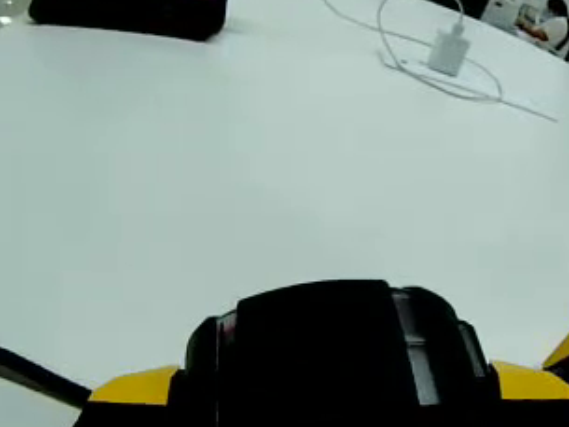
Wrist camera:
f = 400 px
From where the camera stands, is the case at (x=336, y=379) or pixel (x=316, y=140) closer? -> The case at (x=336, y=379)
Depth of pixel (x=541, y=267) from the viewer? -> About 0.241 m
How far into the scene is pixel (x=299, y=84), counting from the camera? -> About 0.356 m
Report the depth value at pixel (x=318, y=250). -> About 0.217 m
Please estimate how far the case at (x=336, y=379) lies from pixel (x=127, y=58). -> About 0.347 m
For the log: distance between pixel (x=487, y=204) and pixel (x=299, y=84)? -> About 0.200 m
I need to know which is nearer the camera, pixel (x=418, y=4) or pixel (x=127, y=58). -> Pixel (x=127, y=58)
